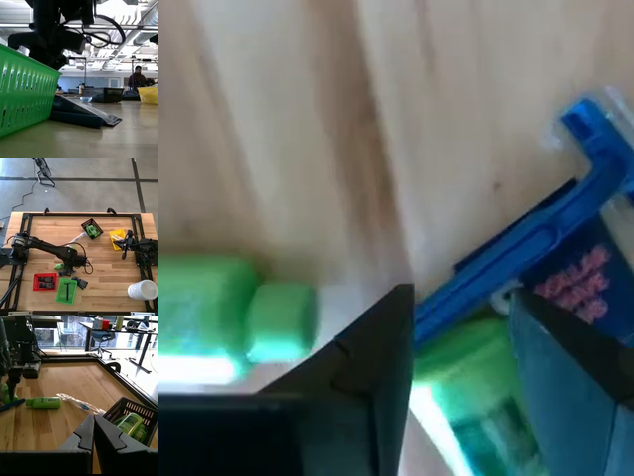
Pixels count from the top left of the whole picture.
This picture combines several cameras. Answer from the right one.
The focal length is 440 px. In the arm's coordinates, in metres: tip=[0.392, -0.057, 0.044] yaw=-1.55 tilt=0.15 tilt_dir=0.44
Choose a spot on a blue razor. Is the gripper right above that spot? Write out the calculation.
Blue razor: at (556, 227)
Where the gripper would land: (461, 285)
Gap right in the picture ≈ 0.027 m
Gap up in the picture ≈ 0.017 m
Picture right, in the arm's axes = (cos(yaw), sin(yaw)) = (cos(-1.55), sin(-1.55)) = (0.021, -1.000)
Picture up, in the arm's axes = (-sin(yaw), cos(yaw)) = (1.000, 0.021)
Move = gap right × picture right + gap up × picture up = 0.027 × (0.021, -1.000) + 0.017 × (1.000, 0.021) = (0.018, -0.027) m
New position = tip + move = (0.392, -0.057) + (0.018, -0.027) = (0.410, -0.084) m
Length of the move = √(0.018² + (-0.027)²) = 0.032 m
Lined up (within 0.02 m)? 0.032 ≥ 0.02, so no
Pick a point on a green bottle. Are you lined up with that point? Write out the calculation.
Green bottle: at (476, 395)
Where the gripper would land: (461, 285)
Gap right in the picture ≈ 0.005 m
Gap up in the picture ≈ -0.033 m
Picture right, in the arm's axes = (cos(yaw), sin(yaw)) = (cos(-1.55), sin(-1.55)) = (0.021, -1.000)
Picture up, in the arm's axes = (-sin(yaw), cos(yaw)) = (1.000, 0.021)
Move = gap right × picture right + gap up × picture up = 0.005 × (0.021, -1.000) + (-0.033) × (1.000, 0.021) = (-0.033, -0.006) m
New position = tip + move = (0.392, -0.057) + (-0.033, -0.006) = (0.359, -0.063) m
Length of the move = √((-0.033)² + (-0.006)²) = 0.034 m
Lined up (within 0.02 m)? 0.034 ≥ 0.02, so no
